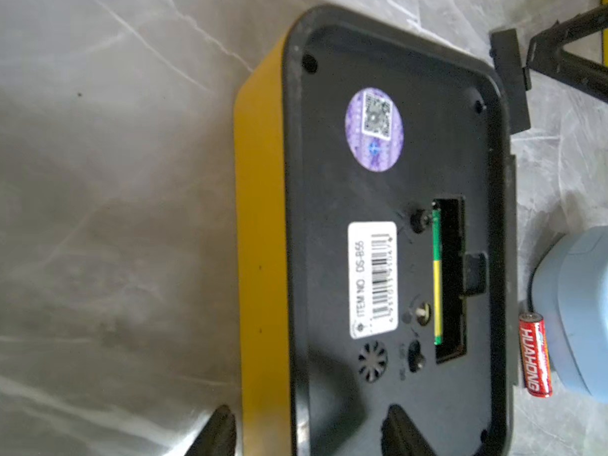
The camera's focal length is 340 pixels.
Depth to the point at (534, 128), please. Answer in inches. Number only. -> 8.7
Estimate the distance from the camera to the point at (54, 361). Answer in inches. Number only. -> 3.6
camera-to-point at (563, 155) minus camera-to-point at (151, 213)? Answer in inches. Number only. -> 5.4
